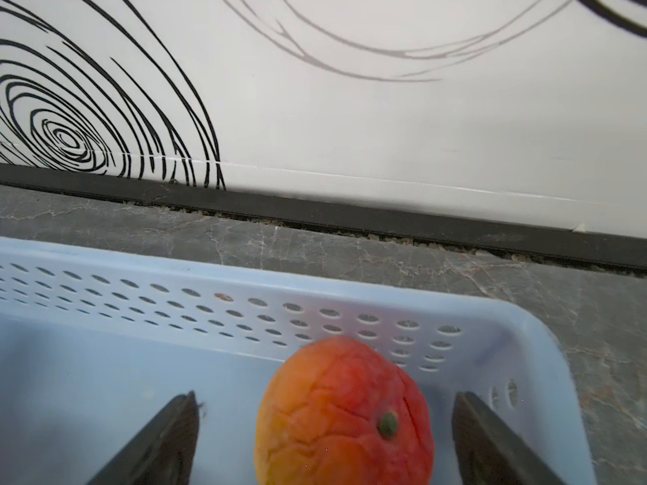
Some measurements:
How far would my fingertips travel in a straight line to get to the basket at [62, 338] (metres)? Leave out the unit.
0.20

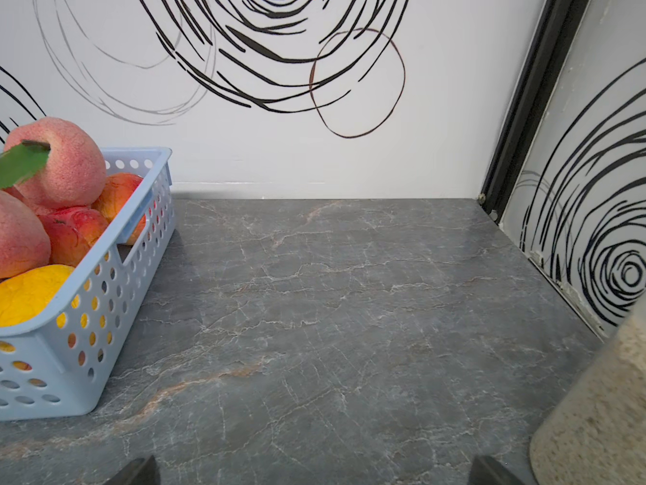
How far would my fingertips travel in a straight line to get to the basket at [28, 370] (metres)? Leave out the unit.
0.18

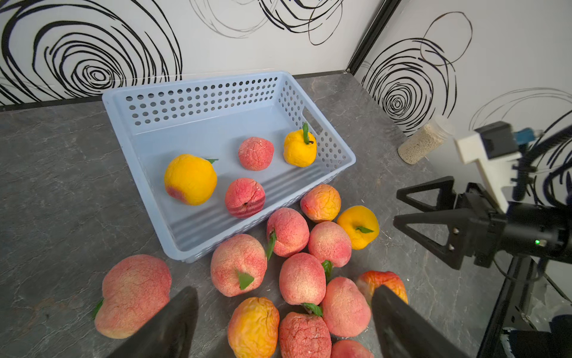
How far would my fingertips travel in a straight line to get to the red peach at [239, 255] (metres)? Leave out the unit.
0.17

